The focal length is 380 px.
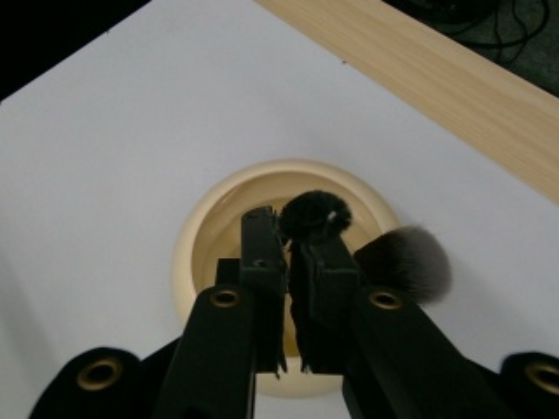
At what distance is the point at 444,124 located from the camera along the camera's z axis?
31.9 centimetres

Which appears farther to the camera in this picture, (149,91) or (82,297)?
(149,91)

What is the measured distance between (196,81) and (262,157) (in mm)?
104

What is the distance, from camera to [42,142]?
1.039 feet

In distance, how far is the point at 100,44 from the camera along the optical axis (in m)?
0.363

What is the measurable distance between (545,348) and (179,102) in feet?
1.002

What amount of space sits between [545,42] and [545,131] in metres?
1.286

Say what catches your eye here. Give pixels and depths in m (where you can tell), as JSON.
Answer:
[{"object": "grey tuft", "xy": [406, 261], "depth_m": 0.127}, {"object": "dark-bristled makeup brush", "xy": [315, 215]}]

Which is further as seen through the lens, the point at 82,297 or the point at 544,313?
the point at 82,297

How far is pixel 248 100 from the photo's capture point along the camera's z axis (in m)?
0.316

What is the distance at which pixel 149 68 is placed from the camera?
342mm

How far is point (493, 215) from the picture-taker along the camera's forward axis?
10.18 inches

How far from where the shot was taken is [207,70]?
0.335 metres

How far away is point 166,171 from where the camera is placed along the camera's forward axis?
0.293 metres

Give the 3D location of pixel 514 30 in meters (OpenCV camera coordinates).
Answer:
(0.779, -0.598, 1.337)

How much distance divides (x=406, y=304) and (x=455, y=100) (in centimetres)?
30.1

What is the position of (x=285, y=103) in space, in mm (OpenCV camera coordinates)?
(4, -86, 311)

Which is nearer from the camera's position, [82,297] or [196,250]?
[196,250]
